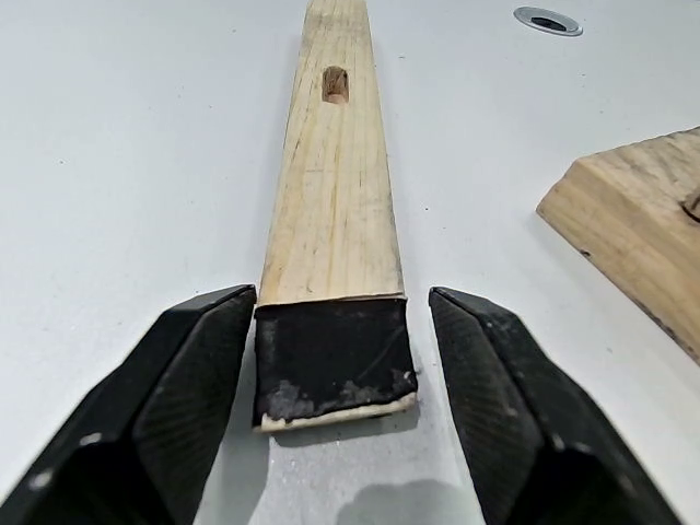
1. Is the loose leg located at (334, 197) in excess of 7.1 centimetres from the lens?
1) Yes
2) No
1) Yes
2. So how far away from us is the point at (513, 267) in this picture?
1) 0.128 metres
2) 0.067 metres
1) 0.128 metres
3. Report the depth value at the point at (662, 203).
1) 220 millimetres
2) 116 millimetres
2) 116 millimetres
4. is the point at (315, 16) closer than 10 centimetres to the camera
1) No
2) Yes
1) No
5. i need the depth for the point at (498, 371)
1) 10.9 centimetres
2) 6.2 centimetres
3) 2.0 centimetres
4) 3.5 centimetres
2) 6.2 centimetres
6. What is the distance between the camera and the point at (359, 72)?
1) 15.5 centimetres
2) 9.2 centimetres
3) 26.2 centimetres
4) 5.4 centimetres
1) 15.5 centimetres
